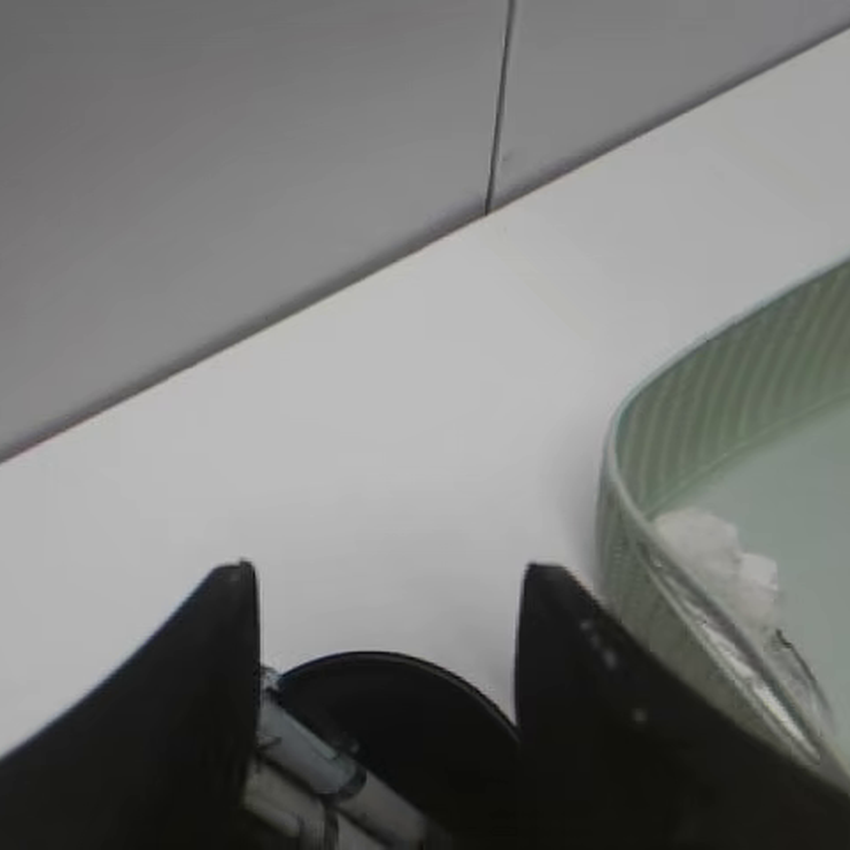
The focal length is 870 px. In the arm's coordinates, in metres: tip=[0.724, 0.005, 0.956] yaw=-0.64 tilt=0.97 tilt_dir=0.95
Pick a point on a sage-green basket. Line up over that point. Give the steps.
Sage-green basket: pixel (849, 332)
Spot straight below the gripper: (391, 803)
Gap right in the image ≈ 0.172 m
Gap up in the image ≈ 0.166 m
Image right, in the arm's axes = (cos(yaw), sin(yaw)) = (cos(-0.64), sin(-0.64)) = (0.802, -0.597)
Image up, in the arm's axes = (-sin(yaw), cos(yaw)) = (0.597, 0.802)
Move = gap right * image right + gap up * image up = 0.172 * (0.802, -0.597) + 0.166 * (0.597, 0.802) = (0.237, 0.030) m
New position = tip + move = (0.724, 0.005) + (0.237, 0.030) = (0.961, 0.035) m
Length of the move = sqrt(0.237^2 + 0.030^2) = 0.239 m
Lined up already (within 0.02 m)? 0.239 >= 0.02, so no
